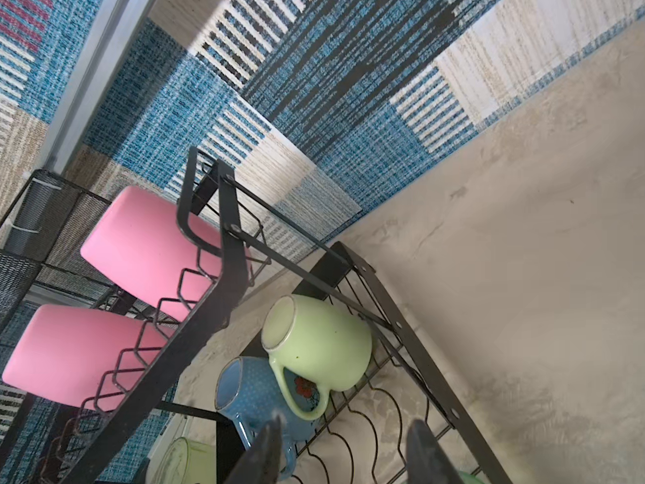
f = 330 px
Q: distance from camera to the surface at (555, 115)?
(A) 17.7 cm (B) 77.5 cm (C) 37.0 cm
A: (C)
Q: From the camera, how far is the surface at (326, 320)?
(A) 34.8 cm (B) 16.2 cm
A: (A)
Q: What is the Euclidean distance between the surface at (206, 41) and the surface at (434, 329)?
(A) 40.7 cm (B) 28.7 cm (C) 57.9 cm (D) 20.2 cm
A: (A)
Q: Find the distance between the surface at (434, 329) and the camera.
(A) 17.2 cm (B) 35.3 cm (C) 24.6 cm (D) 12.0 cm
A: (B)
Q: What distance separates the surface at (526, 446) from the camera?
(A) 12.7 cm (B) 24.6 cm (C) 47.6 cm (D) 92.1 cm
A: (B)
